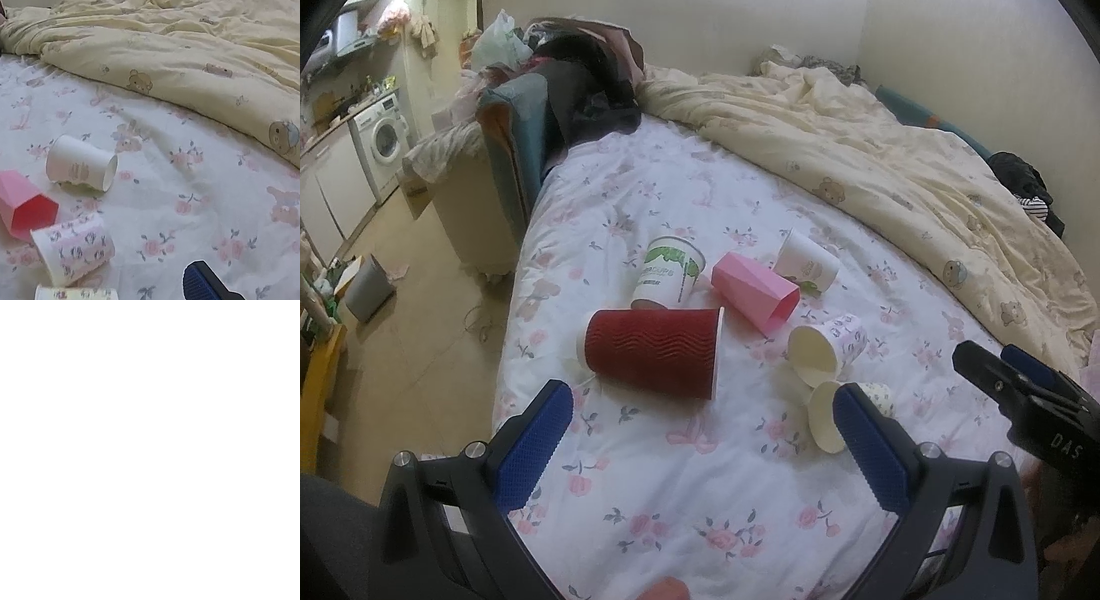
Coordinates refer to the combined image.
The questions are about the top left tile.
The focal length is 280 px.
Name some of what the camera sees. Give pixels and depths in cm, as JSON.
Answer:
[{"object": "purple-patterned cup", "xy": [77, 249], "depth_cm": 24.5}, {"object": "white cup", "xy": [81, 167], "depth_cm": 35.1}, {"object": "pink faceted cup", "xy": [22, 208], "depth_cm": 28.1}, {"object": "bed", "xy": [240, 201], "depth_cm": 34.6}]

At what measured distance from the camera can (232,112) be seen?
1.407ft

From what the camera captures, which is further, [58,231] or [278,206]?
[278,206]

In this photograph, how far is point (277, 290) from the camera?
0.250 meters

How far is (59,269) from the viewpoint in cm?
23.0

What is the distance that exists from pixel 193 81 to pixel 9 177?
33.5cm

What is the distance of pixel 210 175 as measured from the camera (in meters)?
0.378

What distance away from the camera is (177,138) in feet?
1.421

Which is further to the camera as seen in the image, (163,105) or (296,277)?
(163,105)

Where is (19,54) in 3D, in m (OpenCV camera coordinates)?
(-0.423, -0.342, 0.843)

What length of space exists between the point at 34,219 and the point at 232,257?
235 millimetres

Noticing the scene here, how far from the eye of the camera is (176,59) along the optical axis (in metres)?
0.519

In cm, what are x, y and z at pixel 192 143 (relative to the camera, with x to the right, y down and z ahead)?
(6.6, -1.1, 42.4)

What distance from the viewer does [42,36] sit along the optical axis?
0.718 metres

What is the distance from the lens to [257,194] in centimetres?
35.0

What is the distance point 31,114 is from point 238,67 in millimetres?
427

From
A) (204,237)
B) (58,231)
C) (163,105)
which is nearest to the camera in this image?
(58,231)

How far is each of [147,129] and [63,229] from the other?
25.0 cm
